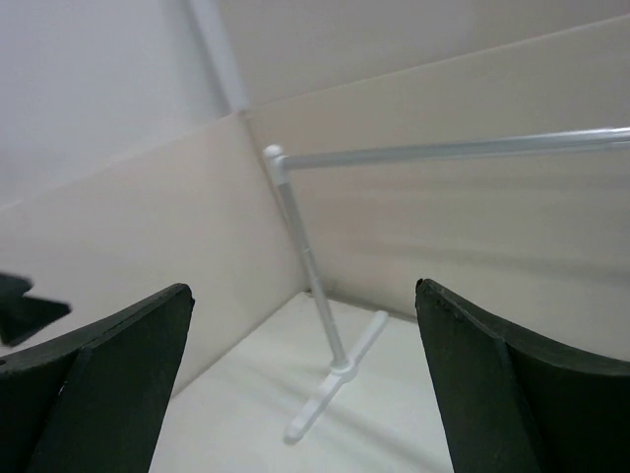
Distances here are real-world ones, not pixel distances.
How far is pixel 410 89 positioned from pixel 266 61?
1.191ft

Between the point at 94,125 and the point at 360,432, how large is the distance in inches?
31.20

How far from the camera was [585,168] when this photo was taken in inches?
21.05

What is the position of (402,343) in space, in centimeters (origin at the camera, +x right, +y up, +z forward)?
(19.2, -23.5, 87.9)

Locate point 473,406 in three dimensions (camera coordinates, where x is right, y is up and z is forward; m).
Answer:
(0.039, -0.041, 0.096)

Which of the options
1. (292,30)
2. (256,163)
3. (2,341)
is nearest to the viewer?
(2,341)

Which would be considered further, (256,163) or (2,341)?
(256,163)

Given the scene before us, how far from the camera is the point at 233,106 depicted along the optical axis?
985 mm

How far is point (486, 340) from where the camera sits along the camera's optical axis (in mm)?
88

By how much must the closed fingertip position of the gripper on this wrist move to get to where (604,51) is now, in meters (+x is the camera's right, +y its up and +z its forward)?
(0.350, 0.244, 0.312)

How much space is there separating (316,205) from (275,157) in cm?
35.7

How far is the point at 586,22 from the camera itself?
0.465m

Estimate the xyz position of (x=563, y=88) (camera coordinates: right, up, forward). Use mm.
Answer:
(324, 199, 506)

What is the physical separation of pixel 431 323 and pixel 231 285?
37.68 inches

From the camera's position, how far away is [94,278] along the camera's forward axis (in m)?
0.815

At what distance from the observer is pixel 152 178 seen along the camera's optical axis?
87.9cm

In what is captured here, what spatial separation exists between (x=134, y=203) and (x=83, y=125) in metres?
0.183

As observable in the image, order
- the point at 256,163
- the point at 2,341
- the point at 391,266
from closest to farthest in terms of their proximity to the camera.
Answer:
the point at 2,341 < the point at 391,266 < the point at 256,163

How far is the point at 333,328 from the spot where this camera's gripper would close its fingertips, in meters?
0.655

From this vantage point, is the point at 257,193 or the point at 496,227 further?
the point at 257,193

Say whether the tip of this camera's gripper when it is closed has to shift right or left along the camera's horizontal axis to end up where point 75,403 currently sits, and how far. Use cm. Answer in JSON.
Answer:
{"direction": "left", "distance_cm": 4.4}

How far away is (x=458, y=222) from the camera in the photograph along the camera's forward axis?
718 mm

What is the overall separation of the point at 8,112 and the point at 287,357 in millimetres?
753

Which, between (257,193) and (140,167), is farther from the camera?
(257,193)

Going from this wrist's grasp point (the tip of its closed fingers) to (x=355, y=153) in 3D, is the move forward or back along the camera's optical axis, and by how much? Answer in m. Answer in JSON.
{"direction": "forward", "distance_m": 0.344}

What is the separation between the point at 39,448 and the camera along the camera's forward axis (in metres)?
0.069

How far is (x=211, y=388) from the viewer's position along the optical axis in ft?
3.058
